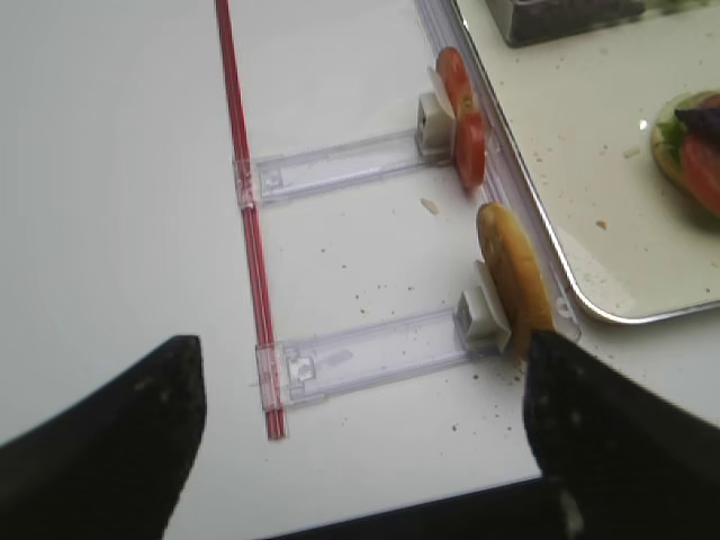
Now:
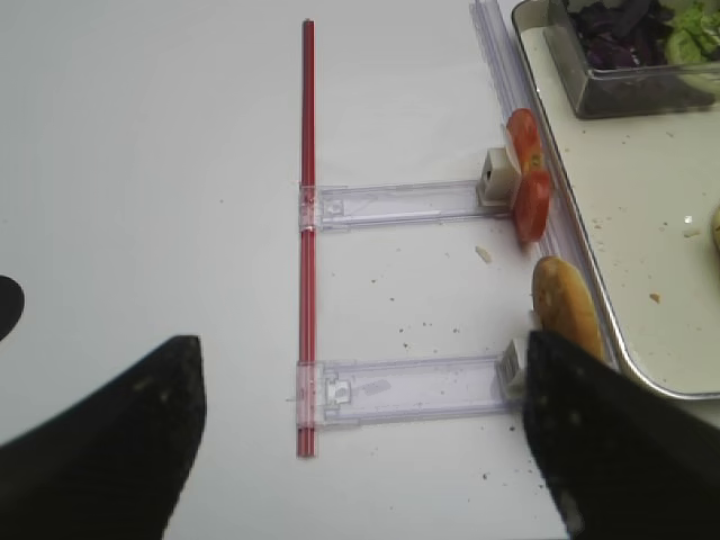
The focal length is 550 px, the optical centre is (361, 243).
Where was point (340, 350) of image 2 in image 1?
[297, 325]
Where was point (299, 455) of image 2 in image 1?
[270, 437]
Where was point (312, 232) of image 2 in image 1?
[253, 209]
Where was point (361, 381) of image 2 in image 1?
[323, 355]
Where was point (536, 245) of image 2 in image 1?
[480, 189]
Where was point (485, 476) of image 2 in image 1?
[454, 427]
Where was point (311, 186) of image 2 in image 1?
[245, 160]
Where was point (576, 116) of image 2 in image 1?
[508, 45]
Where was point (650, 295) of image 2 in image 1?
[597, 222]
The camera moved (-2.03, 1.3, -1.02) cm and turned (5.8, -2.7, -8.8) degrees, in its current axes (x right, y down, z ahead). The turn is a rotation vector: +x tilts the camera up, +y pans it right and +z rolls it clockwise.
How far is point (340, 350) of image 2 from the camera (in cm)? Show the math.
In image 1: (297, 325)
Lens distortion: small
Corrected for the turn = (297, 325) rotated by (-5.8, 2.7, 8.8) degrees = (306, 373)
Shift in x = 306 - 340 = -34 px
Pixels from centre = 306 - 361 = -55 px
Depth = (focal length * move right - pixels from centre * move ahead) / shift = (550 * (-2.03) - (-55) * (-1.02)) / (-34) = (-1116.5 - 56.1) / (-34) = -1172.6 / (-34) = 34.5 cm
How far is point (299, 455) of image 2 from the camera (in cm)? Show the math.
In image 1: (270, 437)
Lens distortion: small
Corrected for the turn = (270, 437) rotated by (-5.8, 2.7, 8.8) degrees = (259, 485)
Shift in x = 259 - 299 = -40 px
Pixels from centre = 259 - 361 = -102 px
Depth = (focal length * move right - pixels from centre * move ahead) / shift = (550 * (-2.03) - (-102) * (-1.02)) / (-40) = (-1116.5 - 104.04) / (-40) = -1220.54 / (-40) = 30.5 cm
